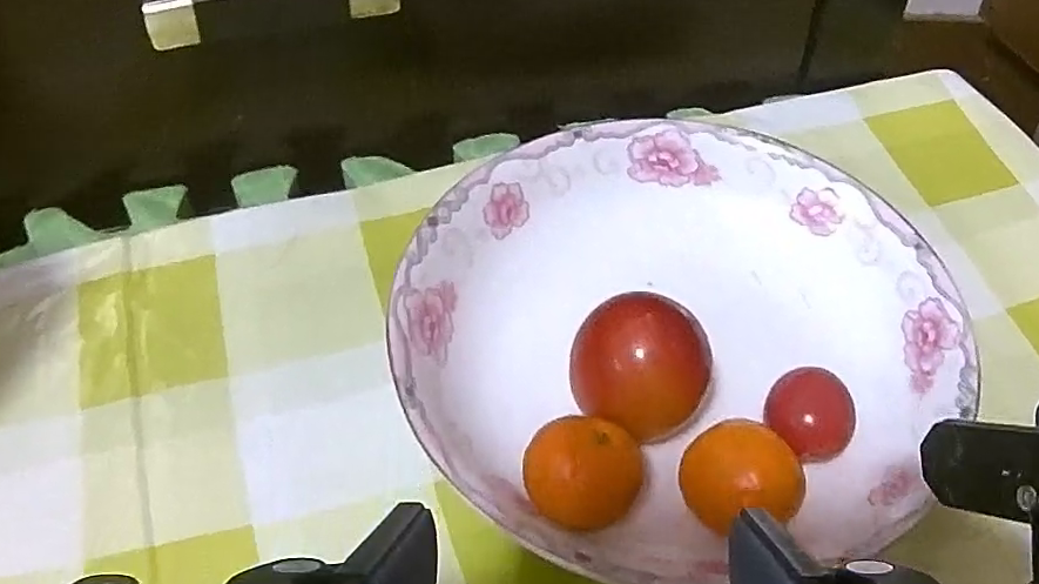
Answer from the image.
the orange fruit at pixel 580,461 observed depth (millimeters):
228
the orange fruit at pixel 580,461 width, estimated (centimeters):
3.2
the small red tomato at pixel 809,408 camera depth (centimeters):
25.3
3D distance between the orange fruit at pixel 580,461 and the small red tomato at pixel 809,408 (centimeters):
7.3
